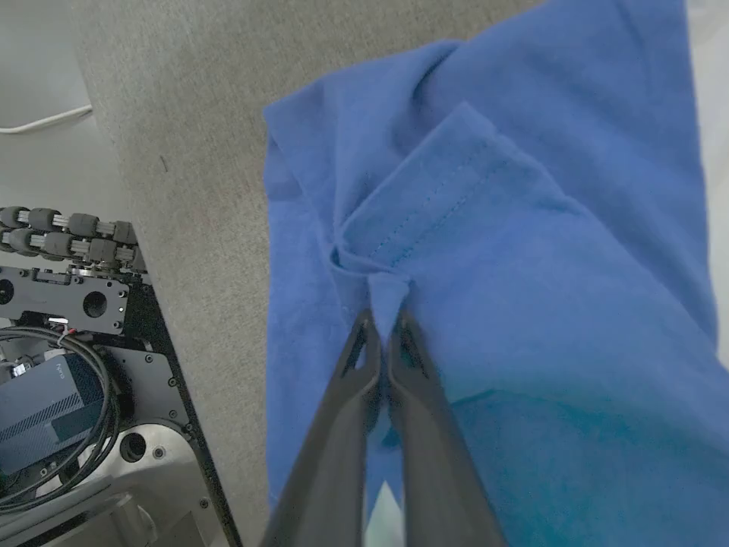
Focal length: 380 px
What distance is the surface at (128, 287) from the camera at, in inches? 13.0 in
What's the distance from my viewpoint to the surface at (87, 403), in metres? 0.316 m
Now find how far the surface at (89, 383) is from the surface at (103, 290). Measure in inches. 3.1 in
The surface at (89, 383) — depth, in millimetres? 325 mm
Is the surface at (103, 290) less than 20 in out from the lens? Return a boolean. true
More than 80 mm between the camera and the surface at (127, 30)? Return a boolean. true
